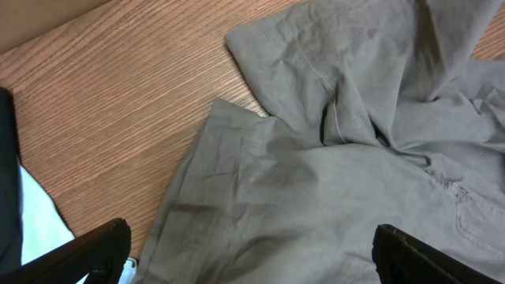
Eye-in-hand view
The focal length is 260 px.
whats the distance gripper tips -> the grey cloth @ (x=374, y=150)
233 mm.

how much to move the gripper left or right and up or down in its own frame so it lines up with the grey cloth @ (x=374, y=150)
135 mm to the right, 60 mm down.

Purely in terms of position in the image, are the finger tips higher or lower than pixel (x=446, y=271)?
Higher.

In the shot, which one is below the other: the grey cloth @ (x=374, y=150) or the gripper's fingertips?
The gripper's fingertips.

